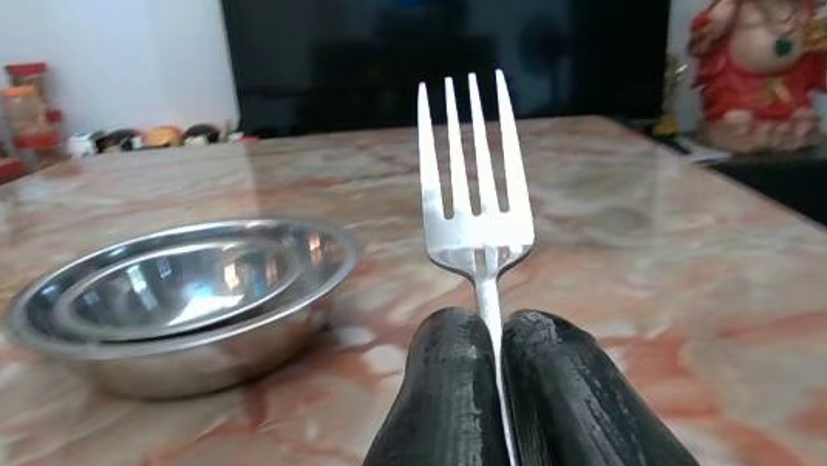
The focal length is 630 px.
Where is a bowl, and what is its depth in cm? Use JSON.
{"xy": [183, 304], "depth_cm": 32.8}
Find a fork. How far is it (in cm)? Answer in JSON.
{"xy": [479, 236], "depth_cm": 12.9}
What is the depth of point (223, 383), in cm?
28.7
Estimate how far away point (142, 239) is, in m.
0.36
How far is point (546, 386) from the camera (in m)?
0.07
